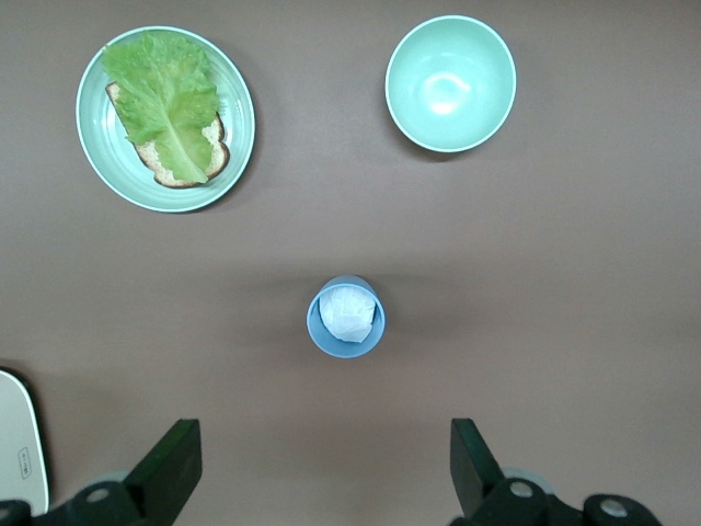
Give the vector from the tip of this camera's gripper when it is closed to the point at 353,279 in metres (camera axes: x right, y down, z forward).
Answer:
(0.010, -0.048, 0.331)

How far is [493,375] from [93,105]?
579mm

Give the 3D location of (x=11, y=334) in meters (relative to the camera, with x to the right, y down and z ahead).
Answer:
(-0.442, 0.086, 0.543)

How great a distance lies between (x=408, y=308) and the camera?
0.53 m

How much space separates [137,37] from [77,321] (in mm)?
350

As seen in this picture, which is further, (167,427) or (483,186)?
(167,427)

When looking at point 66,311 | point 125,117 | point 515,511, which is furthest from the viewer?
point 66,311

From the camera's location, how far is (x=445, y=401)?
557 mm

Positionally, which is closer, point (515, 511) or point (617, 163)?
point (515, 511)

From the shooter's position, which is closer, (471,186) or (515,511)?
(515,511)

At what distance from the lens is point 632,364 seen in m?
0.55

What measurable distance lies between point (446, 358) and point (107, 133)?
0.49m

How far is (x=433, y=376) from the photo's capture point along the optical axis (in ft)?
1.81

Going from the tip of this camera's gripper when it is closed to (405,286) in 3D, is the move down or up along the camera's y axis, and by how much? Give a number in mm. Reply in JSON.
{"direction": "up", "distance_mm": 39}

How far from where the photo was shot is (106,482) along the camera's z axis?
10.9 centimetres

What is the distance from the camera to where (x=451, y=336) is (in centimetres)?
54.1

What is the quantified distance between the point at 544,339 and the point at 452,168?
0.25 meters

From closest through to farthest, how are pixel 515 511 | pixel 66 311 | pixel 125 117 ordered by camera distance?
pixel 515 511
pixel 125 117
pixel 66 311

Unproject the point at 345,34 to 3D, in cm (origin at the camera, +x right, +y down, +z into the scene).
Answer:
(-0.9, -26.3, 47.6)

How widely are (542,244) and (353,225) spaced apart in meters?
0.23

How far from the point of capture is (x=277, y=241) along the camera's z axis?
519mm

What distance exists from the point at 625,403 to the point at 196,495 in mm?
595

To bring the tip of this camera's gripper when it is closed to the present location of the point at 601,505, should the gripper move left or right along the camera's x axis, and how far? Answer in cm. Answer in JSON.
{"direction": "right", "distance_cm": 6.7}

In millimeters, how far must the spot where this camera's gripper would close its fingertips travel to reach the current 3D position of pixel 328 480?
475

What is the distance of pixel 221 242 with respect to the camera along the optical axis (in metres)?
0.52

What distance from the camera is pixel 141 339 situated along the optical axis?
543 millimetres

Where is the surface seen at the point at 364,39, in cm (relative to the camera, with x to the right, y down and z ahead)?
(1.2, -25.8, 47.7)
